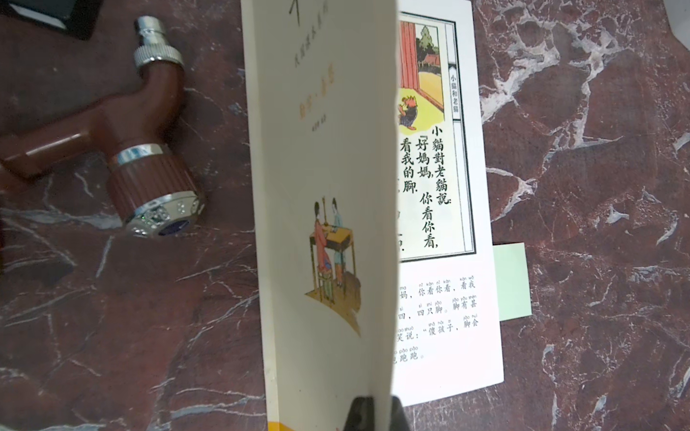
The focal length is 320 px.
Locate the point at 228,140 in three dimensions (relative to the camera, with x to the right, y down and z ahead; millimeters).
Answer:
(-70, -42, 206)

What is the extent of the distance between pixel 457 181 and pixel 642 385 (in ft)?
0.741

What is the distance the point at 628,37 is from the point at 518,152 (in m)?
0.166

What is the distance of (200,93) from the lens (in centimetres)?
20.6

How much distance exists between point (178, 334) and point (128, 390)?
35 millimetres

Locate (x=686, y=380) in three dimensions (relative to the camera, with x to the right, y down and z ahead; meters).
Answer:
(0.297, 0.134, 0.251)

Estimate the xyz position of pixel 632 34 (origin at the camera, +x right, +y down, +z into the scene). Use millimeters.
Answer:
(264, -155, 278)

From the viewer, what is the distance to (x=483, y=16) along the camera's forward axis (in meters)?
0.249

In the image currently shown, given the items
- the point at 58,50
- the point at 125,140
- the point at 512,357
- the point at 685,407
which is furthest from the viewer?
the point at 685,407

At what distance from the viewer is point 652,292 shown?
253 mm

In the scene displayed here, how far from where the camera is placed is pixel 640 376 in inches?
9.57

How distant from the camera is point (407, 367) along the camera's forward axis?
20.9 centimetres

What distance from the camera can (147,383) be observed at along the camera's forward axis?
185mm

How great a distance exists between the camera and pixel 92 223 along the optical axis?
0.621 ft

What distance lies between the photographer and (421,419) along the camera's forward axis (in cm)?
20.8

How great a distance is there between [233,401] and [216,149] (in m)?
0.138

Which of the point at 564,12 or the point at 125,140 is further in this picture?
the point at 564,12

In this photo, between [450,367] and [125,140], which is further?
[450,367]

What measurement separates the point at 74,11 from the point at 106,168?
75mm

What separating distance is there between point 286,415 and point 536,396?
180mm

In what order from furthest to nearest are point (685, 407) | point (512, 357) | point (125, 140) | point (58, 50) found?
1. point (685, 407)
2. point (512, 357)
3. point (58, 50)
4. point (125, 140)

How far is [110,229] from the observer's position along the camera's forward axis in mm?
190

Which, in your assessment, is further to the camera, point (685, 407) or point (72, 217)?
point (685, 407)
